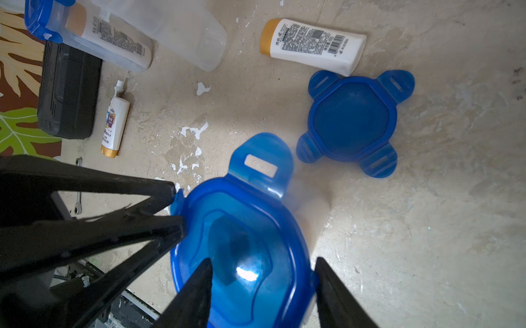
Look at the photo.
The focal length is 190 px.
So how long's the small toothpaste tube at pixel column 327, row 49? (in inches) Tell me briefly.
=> Somewhere around 4.7 inches.
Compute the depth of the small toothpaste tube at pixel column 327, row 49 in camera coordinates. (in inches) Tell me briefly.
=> It's about 7.5 inches away.
